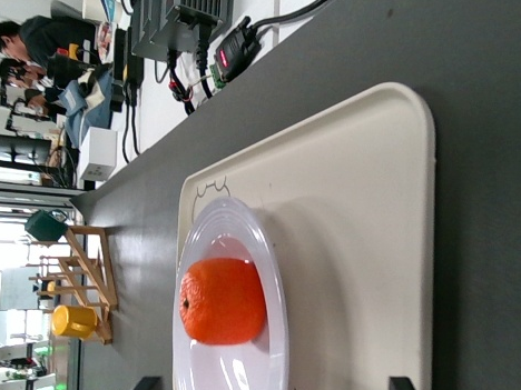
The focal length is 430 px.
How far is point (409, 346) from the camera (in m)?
0.216
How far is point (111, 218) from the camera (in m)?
1.031
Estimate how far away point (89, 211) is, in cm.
135.0
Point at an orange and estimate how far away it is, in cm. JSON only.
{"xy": [223, 308], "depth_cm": 30.9}
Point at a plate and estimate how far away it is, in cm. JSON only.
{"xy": [230, 387], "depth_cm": 38.0}
